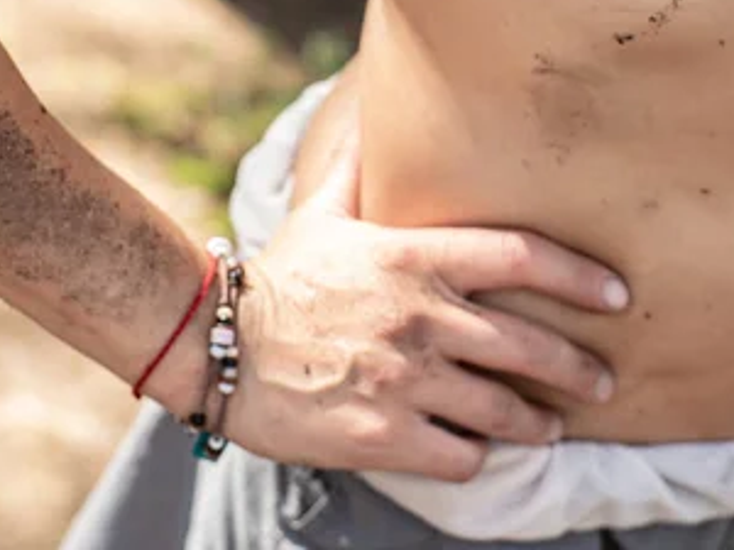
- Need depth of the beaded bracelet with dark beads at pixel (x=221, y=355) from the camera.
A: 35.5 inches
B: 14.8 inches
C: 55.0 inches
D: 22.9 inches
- A
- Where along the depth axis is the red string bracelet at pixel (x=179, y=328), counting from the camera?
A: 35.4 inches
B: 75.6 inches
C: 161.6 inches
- A
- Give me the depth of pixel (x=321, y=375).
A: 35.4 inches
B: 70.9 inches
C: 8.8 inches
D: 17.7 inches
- A
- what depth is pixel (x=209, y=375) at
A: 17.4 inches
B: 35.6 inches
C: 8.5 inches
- B
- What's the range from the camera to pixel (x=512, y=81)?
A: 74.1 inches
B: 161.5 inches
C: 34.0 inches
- C
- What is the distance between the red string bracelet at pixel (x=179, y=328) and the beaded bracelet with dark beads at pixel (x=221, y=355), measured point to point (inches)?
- 0.6 inches
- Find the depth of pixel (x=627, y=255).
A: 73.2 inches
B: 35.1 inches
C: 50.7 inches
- B
